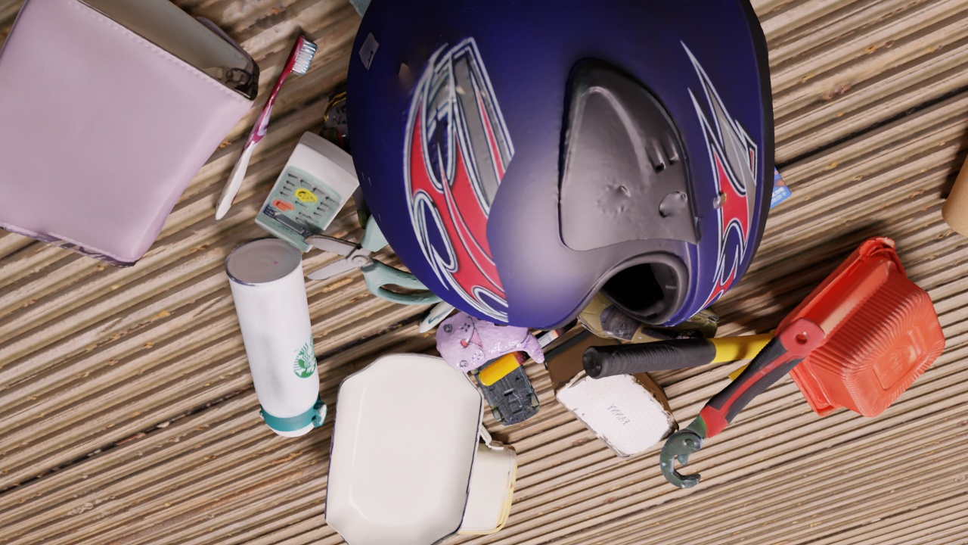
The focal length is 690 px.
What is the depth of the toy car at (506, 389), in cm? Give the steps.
Edges: (496, 358), (519, 423)
True size across the line of sight ≈ 7.7 cm
Apparent size = √((519 - 496)² + (423 - 358)²) = 69 px
Distance from the camera = focal length · true size / apparent size = 690 · 7.7 / 69 = 77.0 cm
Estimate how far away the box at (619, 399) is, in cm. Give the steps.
Edges: (559, 343), (657, 443)
True size across the line of sight ≈ 16.0 cm
Apparent size = √((657 - 559)² + (443 - 343)²) = 140 px
Distance from the camera = focal length · true size / apparent size = 690 · 16.0 / 140 = 78.9 cm
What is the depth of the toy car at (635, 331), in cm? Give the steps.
Edges: (580, 313), (716, 332)
True size across the line of sight ≈ 14.5 cm
Apparent size = √((716 - 580)² + (332 - 313)²) = 137 px
Distance from the camera = focal length · true size / apparent size = 690 · 14.5 / 137 = 73.0 cm
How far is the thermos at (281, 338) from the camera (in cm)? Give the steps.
Edges: (257, 239), (305, 434)
True size across the line of sight ≈ 19.8 cm
Apparent size = √((305 - 257)² + (434 - 239)²) = 201 px
Distance from the camera = focal length · true size / apparent size = 690 · 19.8 / 201 = 68.0 cm
